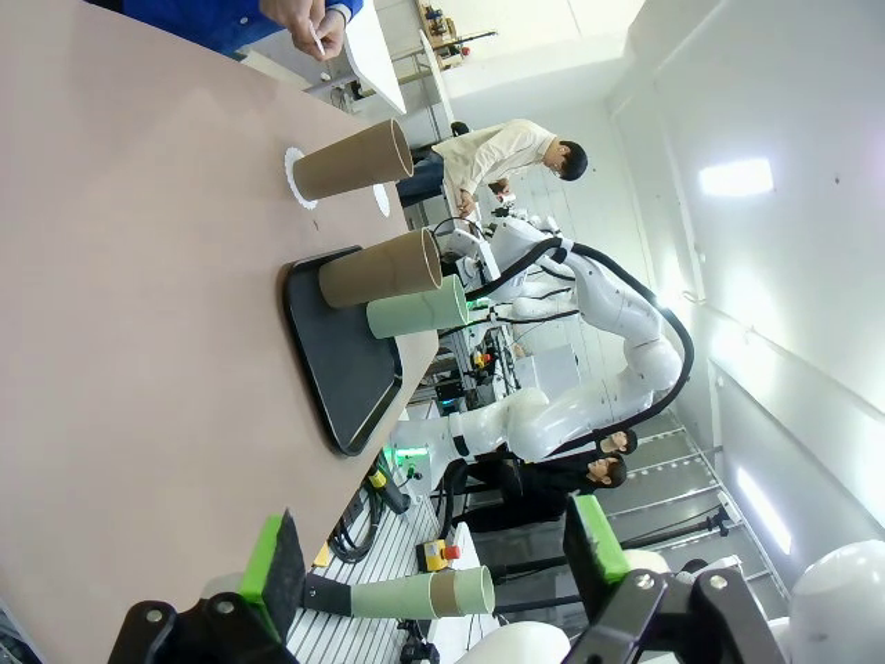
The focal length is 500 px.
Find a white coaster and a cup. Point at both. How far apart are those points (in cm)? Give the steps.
White coaster: at (293, 152), depth ≈ 67.9 cm
Cup: at (369, 158), depth ≈ 63.3 cm
Gap across the image ≈ 12.5 cm
Depth gap = 67.9 − 63.3 = 4.6 cm
Total distance = √(gap across the image² + depth gap²) = √(12.5² + 4.6²) = 13.3 cm
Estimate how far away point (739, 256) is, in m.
3.262
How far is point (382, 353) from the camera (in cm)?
85.6
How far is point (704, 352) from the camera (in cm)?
428.5
